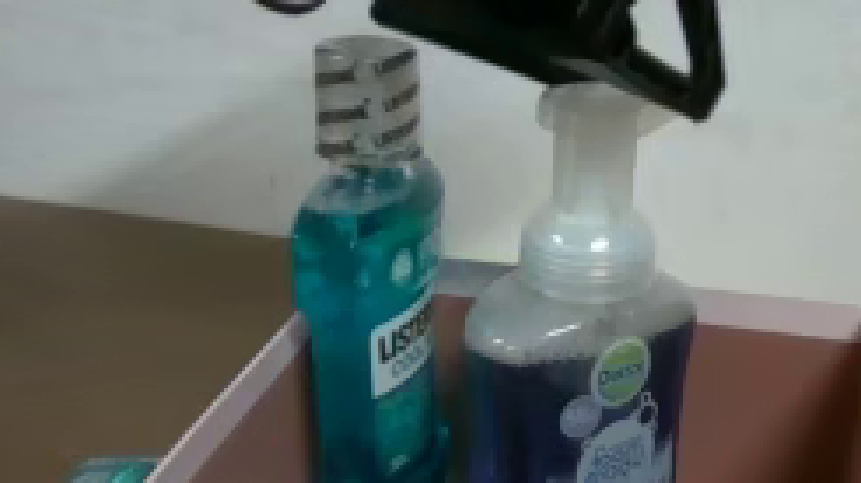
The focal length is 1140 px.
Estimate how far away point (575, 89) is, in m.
0.326
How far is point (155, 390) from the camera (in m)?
0.505
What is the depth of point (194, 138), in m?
0.667
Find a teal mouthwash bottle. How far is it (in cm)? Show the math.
Position in the image: (369, 225)
Opposite edges: (300, 307), (433, 305)
Size in the image = √((433 - 300)² + (307 - 305)²) = 133 px
True size ≈ 4.1 cm
Distance = focal length · true size / size in the image = 1140 · 4.1 / 133 = 35.1 cm
